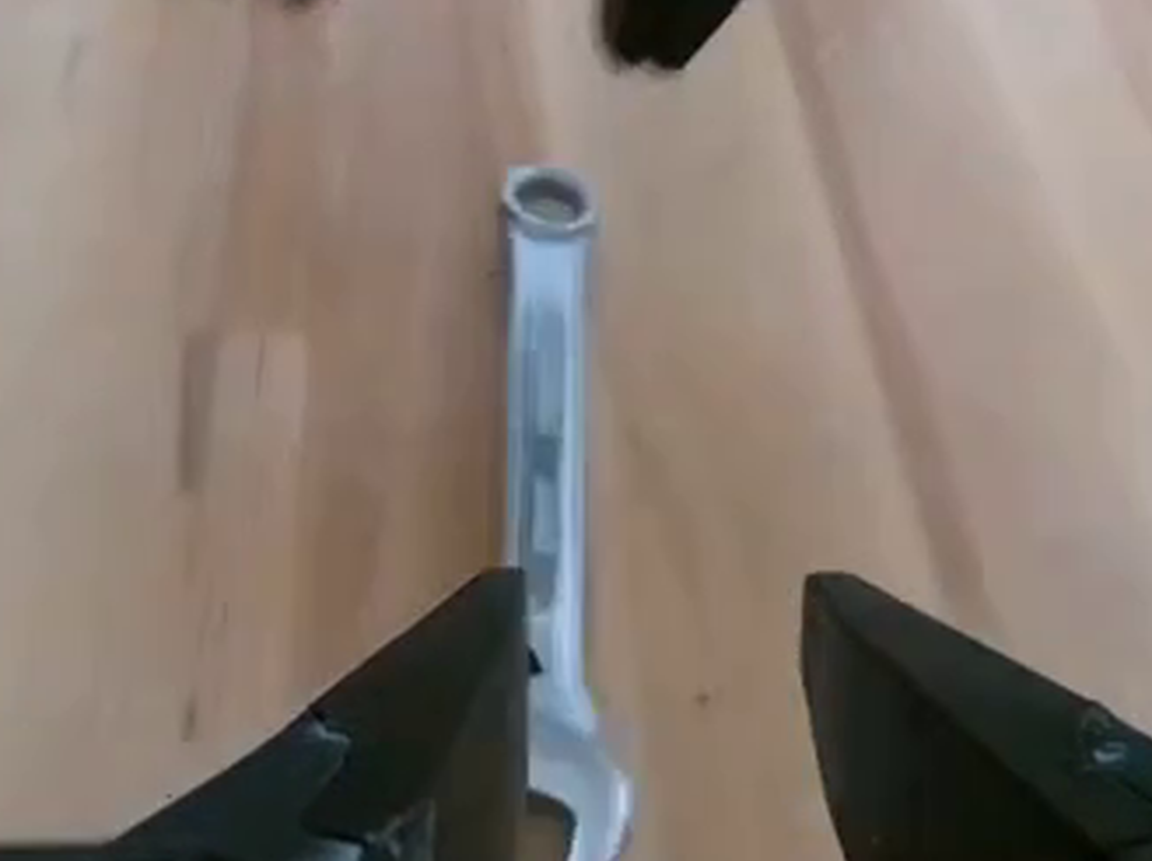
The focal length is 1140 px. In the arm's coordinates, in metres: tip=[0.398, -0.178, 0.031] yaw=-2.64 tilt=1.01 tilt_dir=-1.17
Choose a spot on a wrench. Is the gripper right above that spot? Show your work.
Wrench: at (554, 505)
Where the gripper would land: (613, 762)
Error right in the image ≈ -0.008 m
Error up in the image ≈ 0.035 m
Image right, in the arm's axes = (cos(yaw), sin(yaw)) = (cos(-2.64), sin(-2.64)) = (-0.877, -0.481)
Image up, in the arm's axes = (-sin(yaw), cos(yaw)) = (0.481, -0.877)
Move = error right · image right + error up · image up = -0.008 · (-0.877, -0.481) + 0.035 · (0.481, -0.877) = (0.024, -0.027) m
New position = tip + move = (0.398, -0.178) + (0.024, -0.027) = (0.422, -0.205) m
Length of the move = √(0.024² + (-0.027)²) = 0.036 m
Lined up (within 0.02 m)? 0.036 ≥ 0.02, so no
